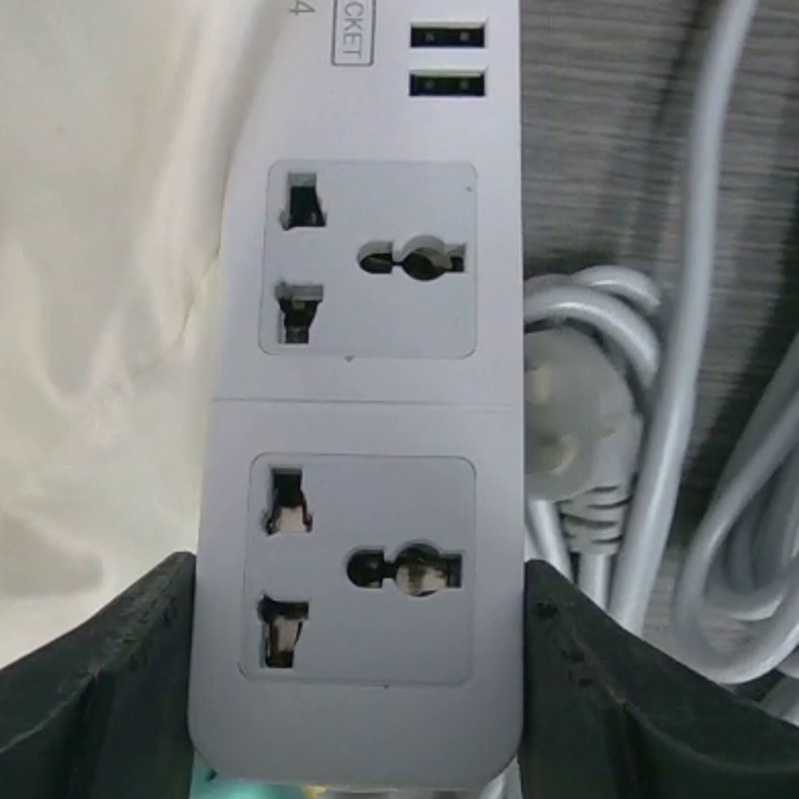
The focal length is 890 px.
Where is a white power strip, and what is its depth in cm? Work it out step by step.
Location: (356, 638)
Opposite edges: (219, 378), (522, 382)
Span in pixels = sqrt((522 - 219)^2 + (382 - 378)^2) = 303 px
True span: about 4.4 cm
Distance = focal length * true span / span in pixels = 890 * 4.4 / 303 = 12.9 cm
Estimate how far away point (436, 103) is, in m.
0.140
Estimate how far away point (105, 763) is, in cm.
9.3
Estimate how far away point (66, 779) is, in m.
0.082
